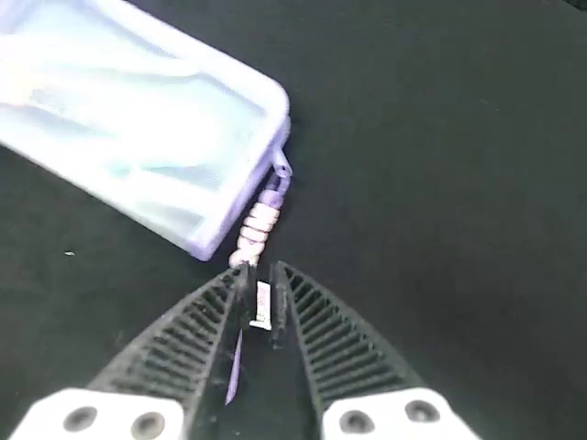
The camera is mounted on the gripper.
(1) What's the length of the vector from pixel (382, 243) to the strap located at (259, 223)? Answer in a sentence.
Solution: The straight-line distance between pixel (382, 243) and the strap located at (259, 223) is 0.089m.
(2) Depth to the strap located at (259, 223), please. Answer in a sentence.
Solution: As far as I can tell, the strap located at (259, 223) is 0.280m from the camera.
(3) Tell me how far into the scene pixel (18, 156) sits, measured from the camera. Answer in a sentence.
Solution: The range from the camera to pixel (18, 156) is 0.283m.
